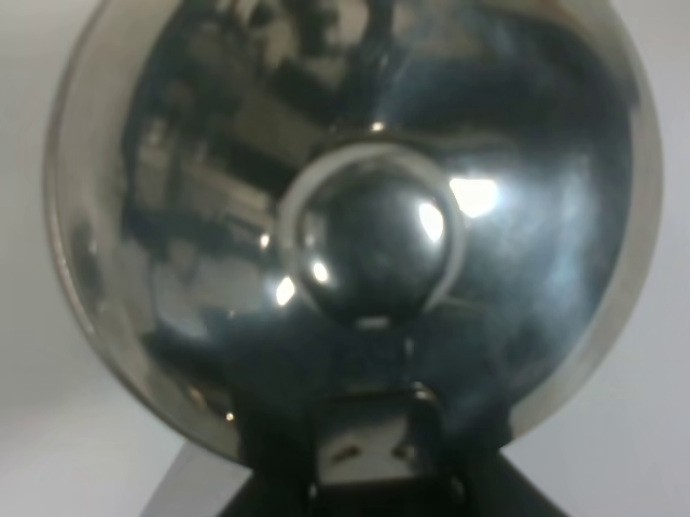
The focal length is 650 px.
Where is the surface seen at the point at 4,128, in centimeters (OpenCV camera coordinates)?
(-9.7, -3.7, 18.9)

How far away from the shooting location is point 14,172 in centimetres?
19.9

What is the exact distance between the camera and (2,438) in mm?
266

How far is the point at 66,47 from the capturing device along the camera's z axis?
189mm

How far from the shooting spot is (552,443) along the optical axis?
0.27 metres

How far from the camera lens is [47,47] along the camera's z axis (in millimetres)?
185

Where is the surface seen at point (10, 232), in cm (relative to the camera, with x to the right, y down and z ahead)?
(-10.7, -0.9, 21.0)

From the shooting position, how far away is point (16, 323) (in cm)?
23.5

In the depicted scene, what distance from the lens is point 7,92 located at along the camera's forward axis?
0.18m

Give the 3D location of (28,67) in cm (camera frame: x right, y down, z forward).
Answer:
(-8.8, -5.3, 18.4)

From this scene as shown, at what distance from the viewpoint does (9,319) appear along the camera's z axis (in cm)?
23.1

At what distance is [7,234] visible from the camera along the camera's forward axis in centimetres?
21.0
